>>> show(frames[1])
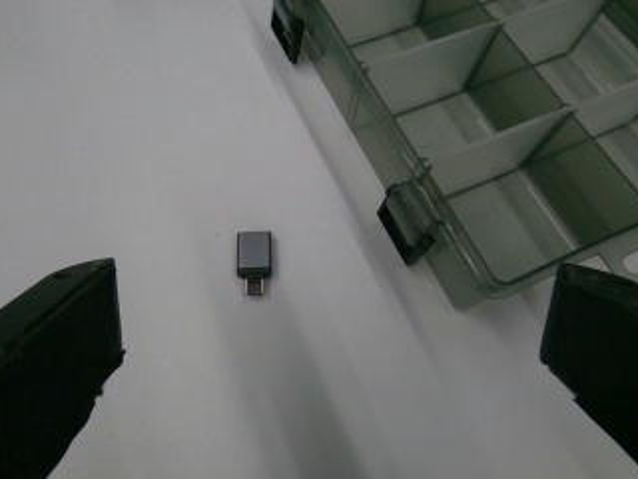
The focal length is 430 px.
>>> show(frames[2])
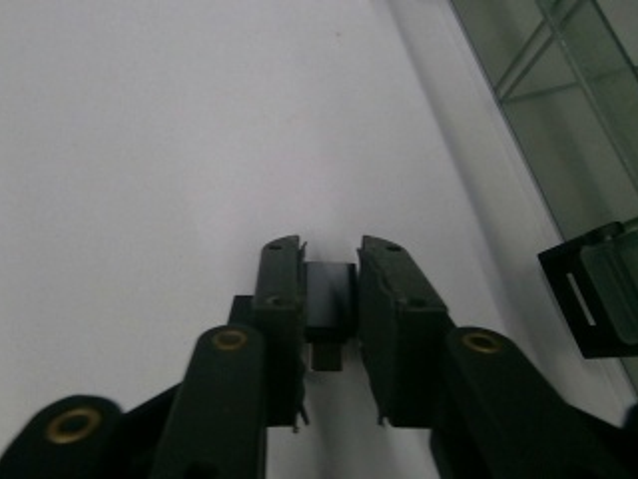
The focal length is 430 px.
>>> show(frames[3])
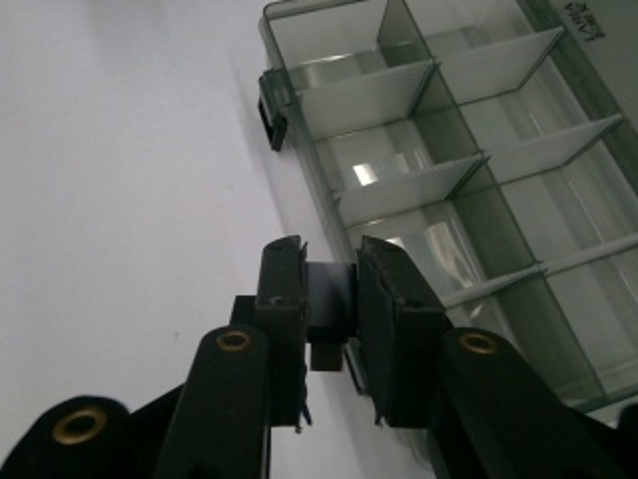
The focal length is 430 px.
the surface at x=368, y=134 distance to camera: 22.3cm
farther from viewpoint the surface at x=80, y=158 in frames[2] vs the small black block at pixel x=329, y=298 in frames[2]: The surface at x=80, y=158 in frames[2]
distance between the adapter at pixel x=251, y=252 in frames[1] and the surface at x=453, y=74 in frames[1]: 12.4cm
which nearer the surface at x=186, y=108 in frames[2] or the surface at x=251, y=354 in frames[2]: The surface at x=251, y=354 in frames[2]
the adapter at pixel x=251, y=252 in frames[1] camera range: 17.7cm
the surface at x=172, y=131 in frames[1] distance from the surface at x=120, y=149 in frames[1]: 2.6cm
